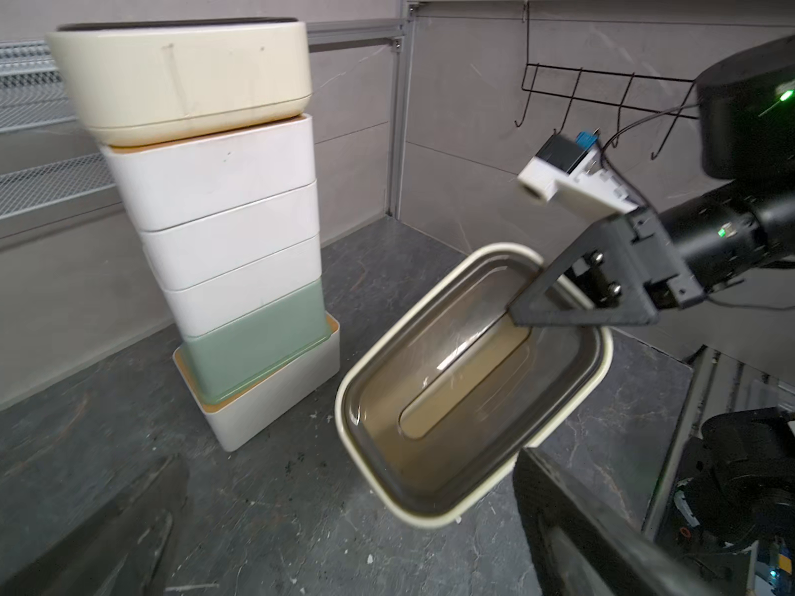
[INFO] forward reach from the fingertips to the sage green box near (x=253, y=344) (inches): 10.6
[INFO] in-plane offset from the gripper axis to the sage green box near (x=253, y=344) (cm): 12.2 left, 15.5 down
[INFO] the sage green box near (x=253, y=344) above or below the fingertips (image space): above
